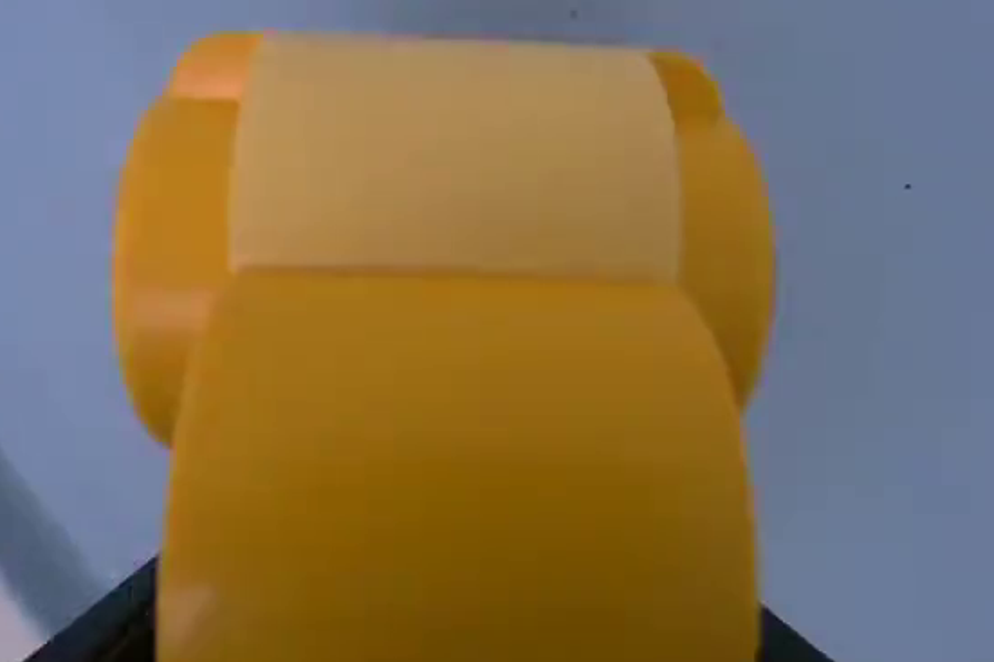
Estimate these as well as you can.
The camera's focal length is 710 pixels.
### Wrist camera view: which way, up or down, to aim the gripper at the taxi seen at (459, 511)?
up

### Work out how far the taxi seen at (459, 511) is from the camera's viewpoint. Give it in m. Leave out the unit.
0.06

